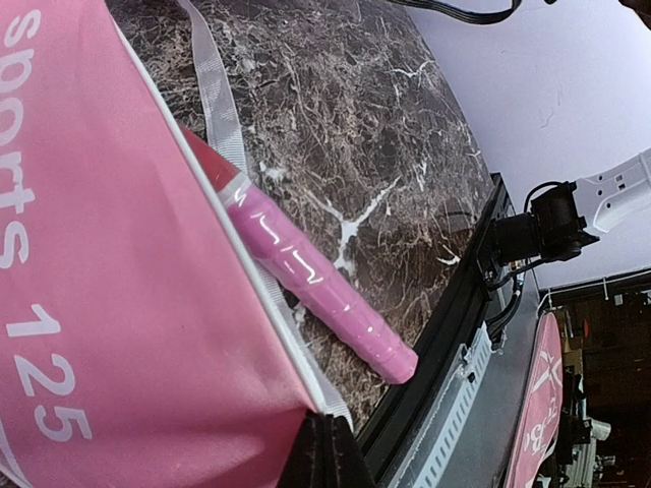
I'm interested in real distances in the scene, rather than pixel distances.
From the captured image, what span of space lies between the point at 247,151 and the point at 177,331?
0.11 metres

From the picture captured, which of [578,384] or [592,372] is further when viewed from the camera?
[592,372]

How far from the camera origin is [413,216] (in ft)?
1.02

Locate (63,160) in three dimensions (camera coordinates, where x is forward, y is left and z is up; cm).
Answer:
(11.0, 10.0, 3.4)

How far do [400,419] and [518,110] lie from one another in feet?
1.82

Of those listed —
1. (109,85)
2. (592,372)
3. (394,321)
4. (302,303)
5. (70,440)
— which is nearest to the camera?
(70,440)

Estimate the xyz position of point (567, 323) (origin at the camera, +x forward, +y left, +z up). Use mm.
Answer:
(3654, -3248, -1019)

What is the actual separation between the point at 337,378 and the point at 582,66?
62.1 cm

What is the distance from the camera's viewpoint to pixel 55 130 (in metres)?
0.11

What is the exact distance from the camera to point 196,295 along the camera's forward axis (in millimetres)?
126

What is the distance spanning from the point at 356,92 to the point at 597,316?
471.9cm

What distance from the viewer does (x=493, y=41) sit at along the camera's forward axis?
1.592 ft

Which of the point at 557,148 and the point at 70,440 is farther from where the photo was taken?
the point at 557,148

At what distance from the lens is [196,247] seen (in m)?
0.13

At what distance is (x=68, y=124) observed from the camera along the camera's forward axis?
4.39 inches

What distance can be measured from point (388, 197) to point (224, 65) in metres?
0.17

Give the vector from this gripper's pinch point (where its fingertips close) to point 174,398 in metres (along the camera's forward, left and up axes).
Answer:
(0.025, 0.057, -0.004)

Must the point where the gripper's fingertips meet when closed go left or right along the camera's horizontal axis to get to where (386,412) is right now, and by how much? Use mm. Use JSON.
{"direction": "right", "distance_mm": 47}

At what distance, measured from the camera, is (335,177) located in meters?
0.24

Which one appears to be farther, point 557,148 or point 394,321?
point 557,148

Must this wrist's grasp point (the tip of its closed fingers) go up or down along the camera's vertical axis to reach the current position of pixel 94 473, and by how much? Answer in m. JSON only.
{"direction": "down", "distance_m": 0.034}

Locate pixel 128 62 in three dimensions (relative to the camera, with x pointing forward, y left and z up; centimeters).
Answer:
(12.7, 8.5, 8.3)

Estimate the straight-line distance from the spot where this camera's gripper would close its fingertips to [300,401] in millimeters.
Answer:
12

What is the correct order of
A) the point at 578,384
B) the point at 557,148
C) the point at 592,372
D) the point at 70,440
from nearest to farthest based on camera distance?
the point at 70,440
the point at 557,148
the point at 578,384
the point at 592,372

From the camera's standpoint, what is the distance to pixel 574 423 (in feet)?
8.56

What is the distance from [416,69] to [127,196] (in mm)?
426

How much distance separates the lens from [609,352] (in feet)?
9.84
